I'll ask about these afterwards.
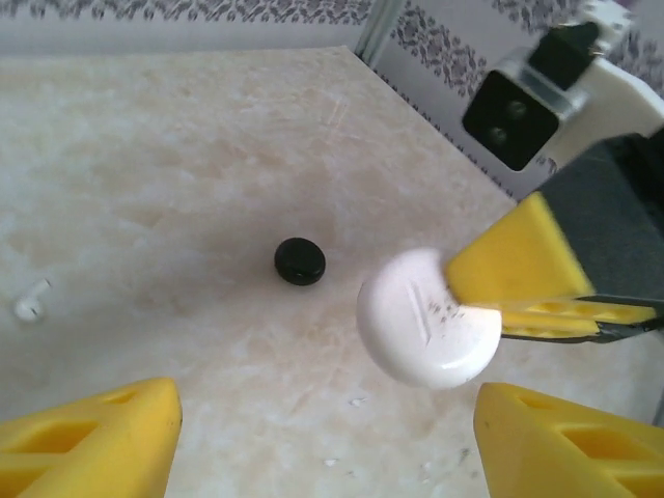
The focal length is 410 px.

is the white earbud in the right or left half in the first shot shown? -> Left
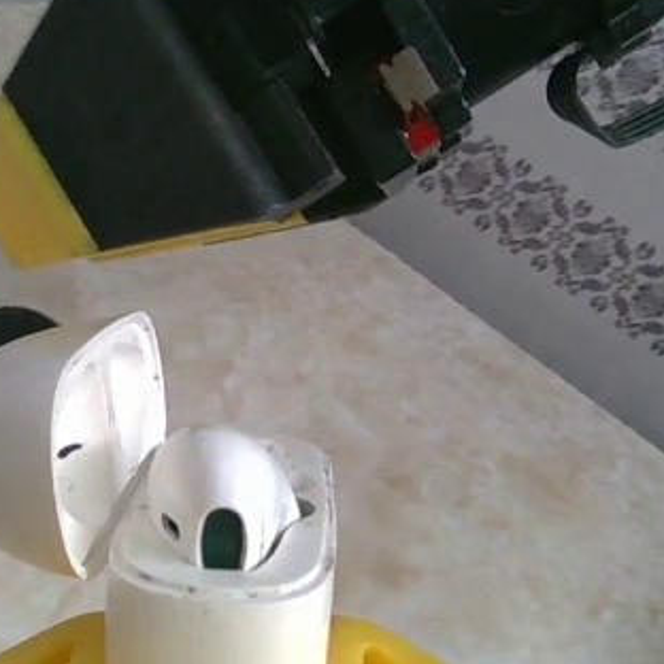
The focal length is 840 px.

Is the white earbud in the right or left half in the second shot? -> Left
